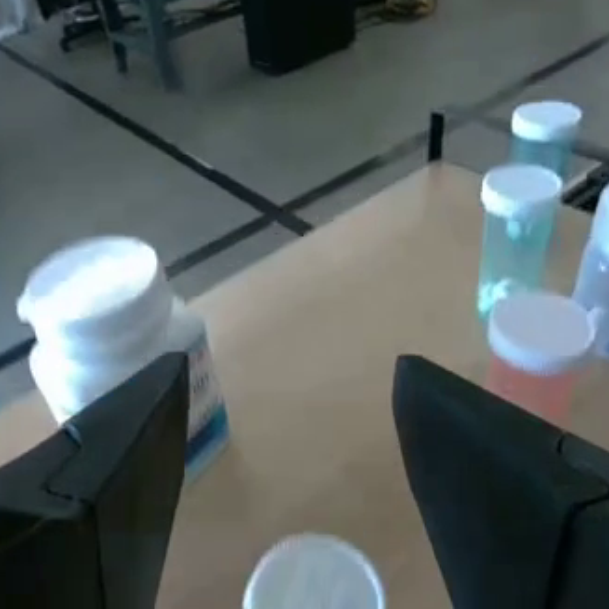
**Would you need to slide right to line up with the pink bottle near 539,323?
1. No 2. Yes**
2

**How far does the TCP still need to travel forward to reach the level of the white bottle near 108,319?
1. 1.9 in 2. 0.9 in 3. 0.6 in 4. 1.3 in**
1

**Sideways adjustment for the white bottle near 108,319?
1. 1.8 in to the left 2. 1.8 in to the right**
1

